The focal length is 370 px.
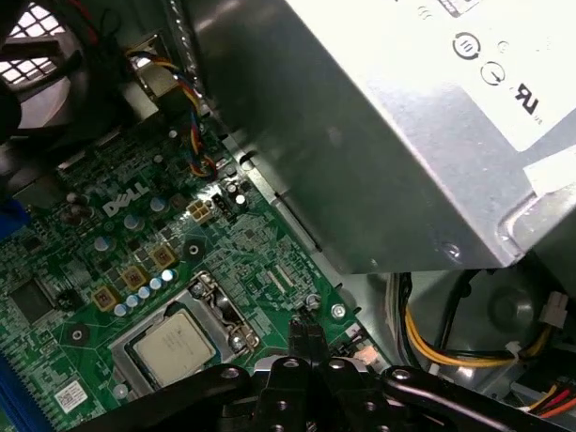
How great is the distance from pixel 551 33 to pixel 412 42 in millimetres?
33

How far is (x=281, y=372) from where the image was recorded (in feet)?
0.350

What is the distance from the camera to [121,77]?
0.132 meters

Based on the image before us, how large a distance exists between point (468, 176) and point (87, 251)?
197mm

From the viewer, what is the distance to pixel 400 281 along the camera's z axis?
0.650ft

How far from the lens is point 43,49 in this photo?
14.4 cm

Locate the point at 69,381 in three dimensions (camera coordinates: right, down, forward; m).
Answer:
(-0.115, 0.087, 0.192)

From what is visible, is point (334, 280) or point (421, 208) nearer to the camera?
point (421, 208)

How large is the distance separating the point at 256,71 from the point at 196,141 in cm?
4.2

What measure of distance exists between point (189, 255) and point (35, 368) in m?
0.098

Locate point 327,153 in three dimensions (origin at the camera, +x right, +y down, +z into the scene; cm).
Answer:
(1.2, -2.0, 11.7)

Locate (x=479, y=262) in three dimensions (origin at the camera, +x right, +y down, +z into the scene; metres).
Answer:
(0.042, 0.010, 0.081)

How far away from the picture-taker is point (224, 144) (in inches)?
9.07

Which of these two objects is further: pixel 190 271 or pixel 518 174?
pixel 190 271

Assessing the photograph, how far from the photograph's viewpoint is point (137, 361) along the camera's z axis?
0.635ft

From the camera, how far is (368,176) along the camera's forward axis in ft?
0.332

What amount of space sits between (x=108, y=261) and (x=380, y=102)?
0.588 feet

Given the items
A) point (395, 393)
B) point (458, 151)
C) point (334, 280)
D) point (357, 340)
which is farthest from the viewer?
point (334, 280)

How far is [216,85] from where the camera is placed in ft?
0.603

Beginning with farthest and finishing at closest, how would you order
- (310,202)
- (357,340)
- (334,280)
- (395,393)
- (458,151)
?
(334,280) → (357,340) → (310,202) → (395,393) → (458,151)

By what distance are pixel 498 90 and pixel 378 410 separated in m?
0.077

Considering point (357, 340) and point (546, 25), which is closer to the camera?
point (546, 25)

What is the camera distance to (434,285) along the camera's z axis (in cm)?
22.8
